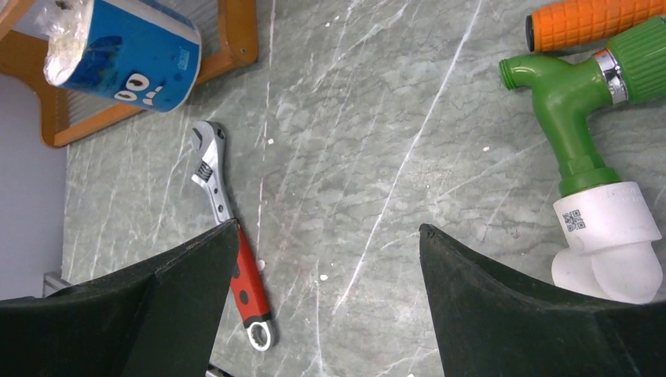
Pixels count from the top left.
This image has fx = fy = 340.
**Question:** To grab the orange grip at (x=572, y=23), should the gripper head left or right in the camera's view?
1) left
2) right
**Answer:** 2

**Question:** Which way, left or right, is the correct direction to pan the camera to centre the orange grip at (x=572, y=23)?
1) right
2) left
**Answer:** 1

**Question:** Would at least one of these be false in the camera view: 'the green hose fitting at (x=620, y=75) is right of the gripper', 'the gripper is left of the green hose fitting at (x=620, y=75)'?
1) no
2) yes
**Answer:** 1

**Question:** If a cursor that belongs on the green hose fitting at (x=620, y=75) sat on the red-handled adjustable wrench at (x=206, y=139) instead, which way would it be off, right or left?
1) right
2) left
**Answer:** 2

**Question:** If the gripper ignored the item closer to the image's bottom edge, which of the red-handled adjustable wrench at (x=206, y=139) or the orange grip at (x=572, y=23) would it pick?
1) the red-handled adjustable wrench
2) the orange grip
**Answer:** 2

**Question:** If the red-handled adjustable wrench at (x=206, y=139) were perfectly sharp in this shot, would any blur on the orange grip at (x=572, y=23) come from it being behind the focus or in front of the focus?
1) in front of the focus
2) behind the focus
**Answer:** 1

